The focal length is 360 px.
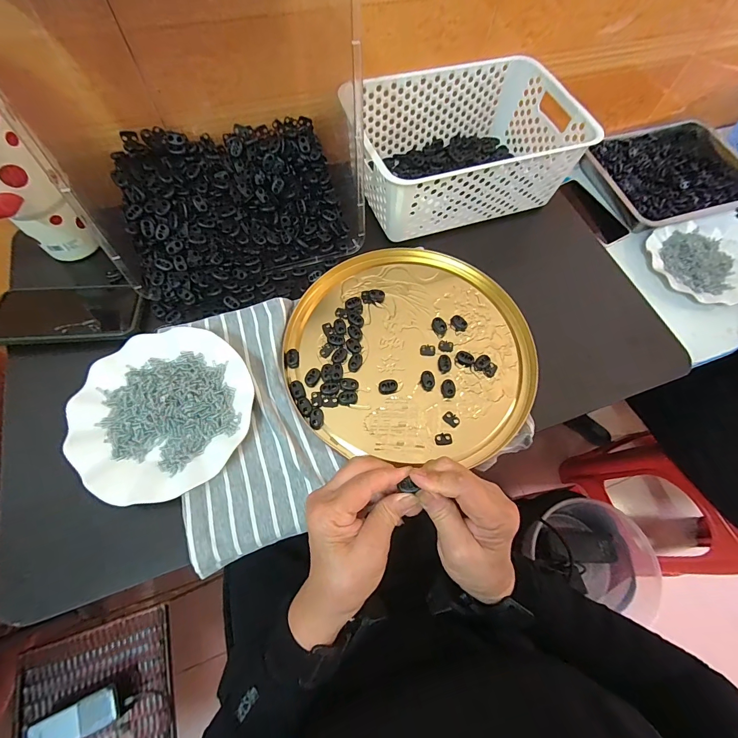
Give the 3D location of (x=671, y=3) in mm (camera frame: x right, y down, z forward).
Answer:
(475, -574, 559)

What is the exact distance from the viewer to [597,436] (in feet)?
3.885

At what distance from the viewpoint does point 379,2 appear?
16.70 inches

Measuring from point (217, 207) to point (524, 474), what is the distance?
4.025 feet

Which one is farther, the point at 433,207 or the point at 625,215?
the point at 625,215

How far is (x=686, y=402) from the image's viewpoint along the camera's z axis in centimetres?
69.0

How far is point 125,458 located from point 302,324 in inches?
9.31

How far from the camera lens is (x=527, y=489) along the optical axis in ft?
3.719

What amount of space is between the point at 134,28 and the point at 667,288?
33.39 inches

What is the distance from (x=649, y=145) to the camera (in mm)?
752

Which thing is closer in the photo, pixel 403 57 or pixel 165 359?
pixel 165 359

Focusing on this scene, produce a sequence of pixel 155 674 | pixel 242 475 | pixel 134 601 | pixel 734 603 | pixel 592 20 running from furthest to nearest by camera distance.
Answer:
pixel 734 603 > pixel 134 601 > pixel 155 674 > pixel 592 20 > pixel 242 475

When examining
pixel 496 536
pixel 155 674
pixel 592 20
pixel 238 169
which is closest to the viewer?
pixel 496 536

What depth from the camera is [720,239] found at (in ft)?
2.213

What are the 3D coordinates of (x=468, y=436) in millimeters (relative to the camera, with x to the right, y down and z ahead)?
(110, 75, 397)

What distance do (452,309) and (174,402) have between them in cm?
34.4

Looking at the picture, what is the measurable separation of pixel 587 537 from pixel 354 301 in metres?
0.678

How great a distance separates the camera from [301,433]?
0.391 metres

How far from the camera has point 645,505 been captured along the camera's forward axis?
45.63 inches

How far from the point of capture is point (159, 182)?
0.435m

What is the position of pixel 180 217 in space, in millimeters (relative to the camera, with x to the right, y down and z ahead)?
(-233, -187, 439)

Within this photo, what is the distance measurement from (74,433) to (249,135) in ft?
1.353

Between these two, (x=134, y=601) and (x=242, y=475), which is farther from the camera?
(x=134, y=601)
